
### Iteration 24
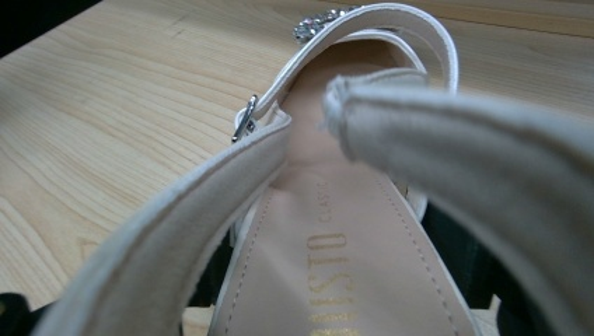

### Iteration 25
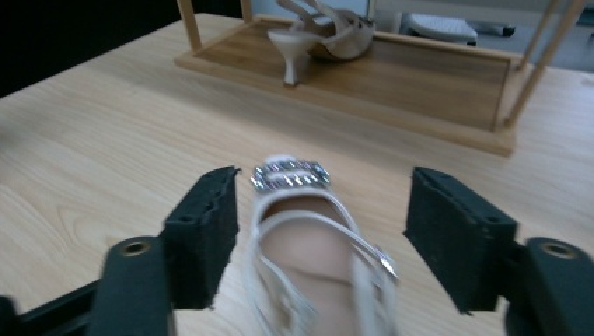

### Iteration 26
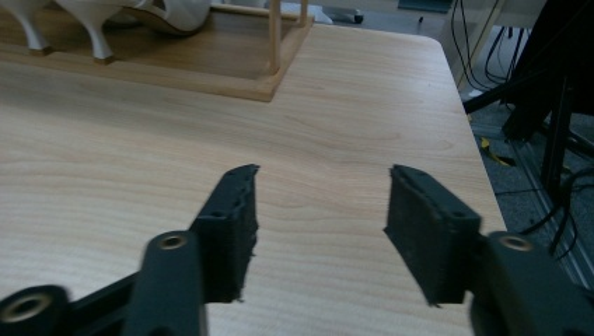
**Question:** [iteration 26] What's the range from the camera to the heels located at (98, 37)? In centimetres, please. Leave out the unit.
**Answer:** 30

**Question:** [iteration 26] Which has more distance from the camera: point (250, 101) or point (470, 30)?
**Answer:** point (470, 30)

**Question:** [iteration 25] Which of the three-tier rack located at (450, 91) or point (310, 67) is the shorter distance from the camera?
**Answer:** three-tier rack located at (450, 91)

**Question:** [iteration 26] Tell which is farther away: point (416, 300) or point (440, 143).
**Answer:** point (440, 143)

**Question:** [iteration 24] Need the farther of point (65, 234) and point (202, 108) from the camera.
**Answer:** point (202, 108)

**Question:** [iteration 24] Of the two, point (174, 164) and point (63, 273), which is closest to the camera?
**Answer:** point (63, 273)

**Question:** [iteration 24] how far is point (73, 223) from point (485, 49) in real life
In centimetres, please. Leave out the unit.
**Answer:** 26

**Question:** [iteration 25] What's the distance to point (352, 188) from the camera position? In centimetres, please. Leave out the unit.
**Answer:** 27

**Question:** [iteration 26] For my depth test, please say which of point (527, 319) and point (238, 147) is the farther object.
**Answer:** point (238, 147)

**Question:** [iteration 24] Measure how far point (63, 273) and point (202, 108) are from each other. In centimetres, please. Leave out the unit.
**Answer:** 12

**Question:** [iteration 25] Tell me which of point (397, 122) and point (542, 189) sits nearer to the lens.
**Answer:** point (542, 189)

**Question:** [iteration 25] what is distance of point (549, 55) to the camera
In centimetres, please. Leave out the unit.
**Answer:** 26

